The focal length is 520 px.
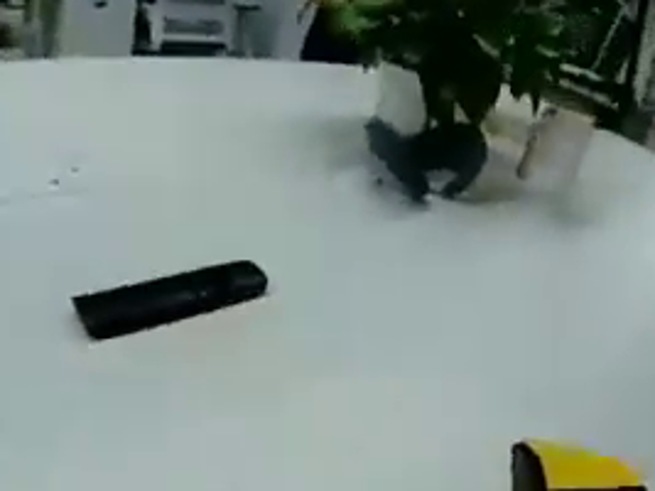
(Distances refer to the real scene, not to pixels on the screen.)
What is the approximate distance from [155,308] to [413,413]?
193 mm

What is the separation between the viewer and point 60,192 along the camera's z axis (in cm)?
46.9

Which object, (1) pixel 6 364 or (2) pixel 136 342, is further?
(2) pixel 136 342

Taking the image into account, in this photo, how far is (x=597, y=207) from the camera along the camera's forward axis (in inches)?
30.07

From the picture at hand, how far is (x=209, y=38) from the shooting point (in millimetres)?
2553

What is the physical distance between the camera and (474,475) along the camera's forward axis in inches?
11.66

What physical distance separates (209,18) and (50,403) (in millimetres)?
2612

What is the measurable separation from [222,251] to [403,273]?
169mm

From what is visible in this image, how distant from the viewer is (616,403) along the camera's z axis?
1.224ft

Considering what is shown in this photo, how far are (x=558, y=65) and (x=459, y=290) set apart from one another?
38.1 cm

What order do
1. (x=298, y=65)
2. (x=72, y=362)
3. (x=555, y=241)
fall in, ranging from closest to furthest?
(x=72, y=362), (x=555, y=241), (x=298, y=65)

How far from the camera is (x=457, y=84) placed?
0.654m

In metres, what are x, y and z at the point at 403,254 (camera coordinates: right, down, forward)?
(0.076, 0.009, 0.514)

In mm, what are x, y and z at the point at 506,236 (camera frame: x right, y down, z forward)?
(217, -6, 601)

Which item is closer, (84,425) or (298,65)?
(84,425)

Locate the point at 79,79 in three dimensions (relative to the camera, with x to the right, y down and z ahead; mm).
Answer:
(-437, -292, 814)

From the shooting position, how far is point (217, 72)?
1.015 m

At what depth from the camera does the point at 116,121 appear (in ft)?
2.181

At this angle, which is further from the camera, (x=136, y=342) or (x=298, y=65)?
(x=298, y=65)

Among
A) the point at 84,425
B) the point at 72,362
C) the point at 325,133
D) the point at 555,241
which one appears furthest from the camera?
the point at 325,133

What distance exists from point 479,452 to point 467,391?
0.058 m

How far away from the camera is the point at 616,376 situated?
40.3cm

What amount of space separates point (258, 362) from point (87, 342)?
11.7 cm
